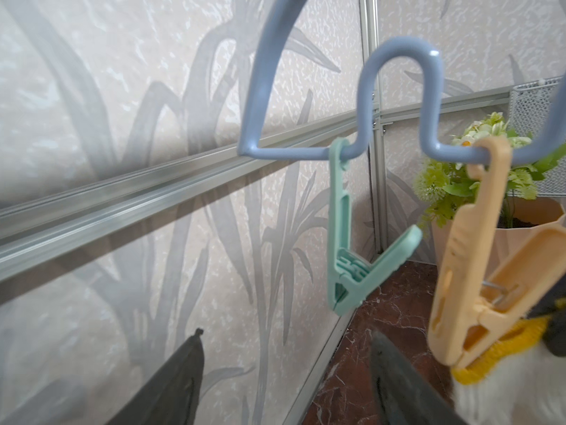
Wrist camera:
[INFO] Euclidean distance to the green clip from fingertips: 1.5 inches.
